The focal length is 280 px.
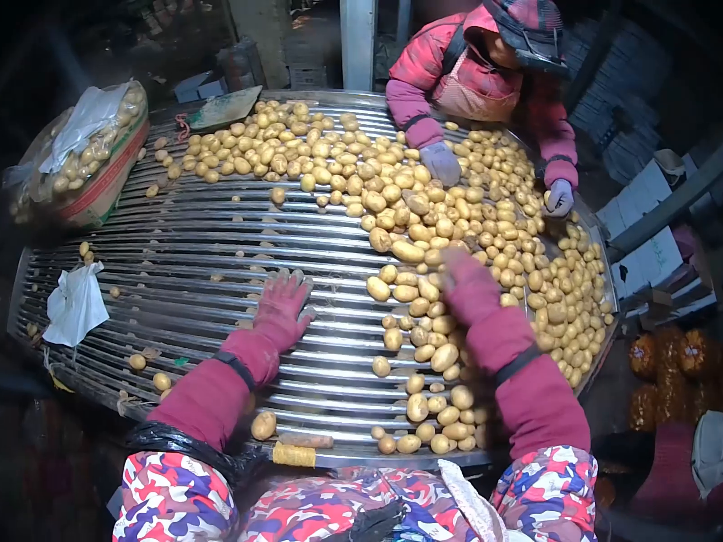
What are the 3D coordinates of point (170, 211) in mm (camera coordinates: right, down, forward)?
(-520, -178, 624)

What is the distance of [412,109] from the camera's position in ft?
2.131

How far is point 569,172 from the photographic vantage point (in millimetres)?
527

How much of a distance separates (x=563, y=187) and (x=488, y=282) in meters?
0.384

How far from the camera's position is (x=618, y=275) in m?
1.068

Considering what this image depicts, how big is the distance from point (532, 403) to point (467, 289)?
201 millimetres

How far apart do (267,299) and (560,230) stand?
79.6 centimetres

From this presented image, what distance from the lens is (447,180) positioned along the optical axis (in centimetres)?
65.3

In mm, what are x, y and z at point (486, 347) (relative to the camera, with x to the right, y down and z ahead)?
(175, 103, 350)

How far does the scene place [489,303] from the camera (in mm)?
393

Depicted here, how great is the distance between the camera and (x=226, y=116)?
2.426 ft

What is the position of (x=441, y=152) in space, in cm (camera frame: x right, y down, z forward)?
(19.9, -30.4, 64.0)

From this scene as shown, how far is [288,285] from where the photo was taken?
0.526 metres

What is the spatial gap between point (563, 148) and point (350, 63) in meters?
0.700

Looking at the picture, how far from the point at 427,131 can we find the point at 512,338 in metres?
0.541

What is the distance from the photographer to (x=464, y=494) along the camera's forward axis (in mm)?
193

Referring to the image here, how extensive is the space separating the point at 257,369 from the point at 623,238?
4.500 ft

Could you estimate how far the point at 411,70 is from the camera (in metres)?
0.579
